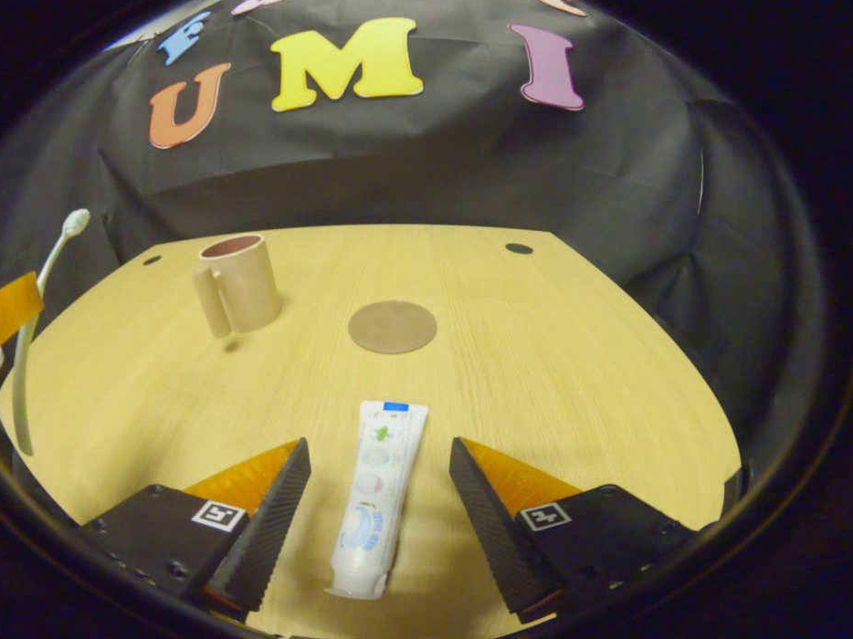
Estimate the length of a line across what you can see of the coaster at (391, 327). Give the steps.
Real size ≈ 8.5 cm
Edge pixels: (348, 327), (437, 327)
Apparent size = 437 - 348 = 89 px
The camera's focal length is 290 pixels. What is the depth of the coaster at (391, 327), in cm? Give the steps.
Depth = focal length × real size / apparent size = 290 × 8.5 / 89 = 27.7 cm
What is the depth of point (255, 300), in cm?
27.0
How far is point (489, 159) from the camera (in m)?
0.491
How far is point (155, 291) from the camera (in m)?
0.393
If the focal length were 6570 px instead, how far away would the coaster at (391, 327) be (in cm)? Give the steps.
Depth = focal length × real size / apparent size = 6570 × 8.5 / 89 = 627.5 cm
